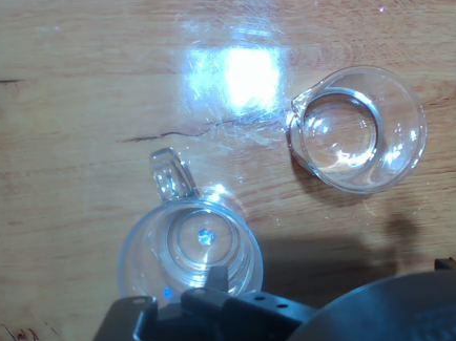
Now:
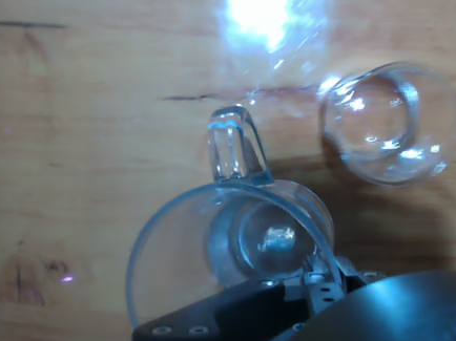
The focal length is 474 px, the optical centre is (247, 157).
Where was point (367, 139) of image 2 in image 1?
[339, 157]
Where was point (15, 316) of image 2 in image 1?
out of view
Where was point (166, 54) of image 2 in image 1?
[122, 96]
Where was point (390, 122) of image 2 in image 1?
[360, 139]
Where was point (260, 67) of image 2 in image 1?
[219, 99]
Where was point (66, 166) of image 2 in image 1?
[26, 223]
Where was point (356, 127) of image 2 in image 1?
[326, 148]
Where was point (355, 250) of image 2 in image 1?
[341, 279]
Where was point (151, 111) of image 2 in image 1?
[112, 156]
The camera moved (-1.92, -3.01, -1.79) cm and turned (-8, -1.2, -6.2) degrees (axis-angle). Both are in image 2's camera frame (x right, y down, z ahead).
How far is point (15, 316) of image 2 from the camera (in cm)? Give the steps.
In image 1: out of view, so can't triangulate
Depth ≈ 48.3 cm
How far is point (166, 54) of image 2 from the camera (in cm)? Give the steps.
In image 1: (122, 96)
Lens distortion: small
Without the rotation = (122, 96) rotated by (8, 1.2, 6.2) degrees = (140, 15)
Shift in y = 15 - 54 = -39 px
Pixels from centre = 15 - 157 = -142 px
Depth = (focal length * move down - pixels from centre * move ahead) / shift = (474 * (-3.01) - (-142) * (-1.79)) / (-39) = (-1426.74 - 254.18) / (-39) = -1680.92 / (-39) = 43.1 cm
